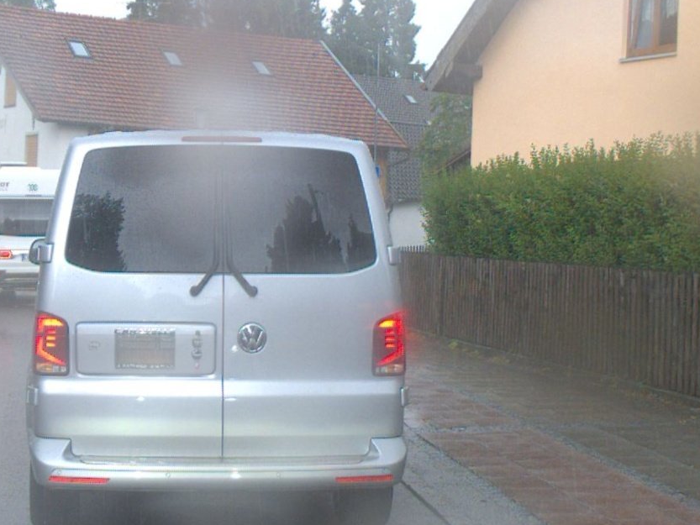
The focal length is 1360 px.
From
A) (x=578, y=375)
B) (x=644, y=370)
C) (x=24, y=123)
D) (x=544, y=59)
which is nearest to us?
(x=644, y=370)

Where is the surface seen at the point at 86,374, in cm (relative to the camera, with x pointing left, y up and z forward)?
(120, -49, 614)

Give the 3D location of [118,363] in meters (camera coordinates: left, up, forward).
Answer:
(1.06, -0.44, 6.13)

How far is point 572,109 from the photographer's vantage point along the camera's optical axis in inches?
848

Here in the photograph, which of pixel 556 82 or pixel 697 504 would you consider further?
pixel 556 82

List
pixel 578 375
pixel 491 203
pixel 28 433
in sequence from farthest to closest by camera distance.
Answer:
1. pixel 491 203
2. pixel 578 375
3. pixel 28 433

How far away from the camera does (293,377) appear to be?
6271 mm

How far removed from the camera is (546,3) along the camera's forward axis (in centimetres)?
2207

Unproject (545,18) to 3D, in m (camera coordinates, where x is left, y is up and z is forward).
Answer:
(-3.11, 3.73, 22.06)

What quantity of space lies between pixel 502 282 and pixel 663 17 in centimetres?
617

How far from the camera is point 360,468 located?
6289mm

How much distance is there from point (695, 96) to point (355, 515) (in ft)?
47.1

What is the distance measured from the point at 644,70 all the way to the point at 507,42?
3169 millimetres

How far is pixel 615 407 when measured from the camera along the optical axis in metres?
11.4

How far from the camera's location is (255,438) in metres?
6.21

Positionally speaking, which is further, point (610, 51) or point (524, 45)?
point (524, 45)

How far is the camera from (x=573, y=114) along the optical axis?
848 inches

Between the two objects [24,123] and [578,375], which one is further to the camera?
[24,123]

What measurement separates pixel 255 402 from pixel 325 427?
1.12 feet

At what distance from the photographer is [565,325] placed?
1431cm

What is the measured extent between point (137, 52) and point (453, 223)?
35750 mm

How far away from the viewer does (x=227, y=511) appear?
619 cm

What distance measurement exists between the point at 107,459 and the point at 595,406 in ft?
20.6
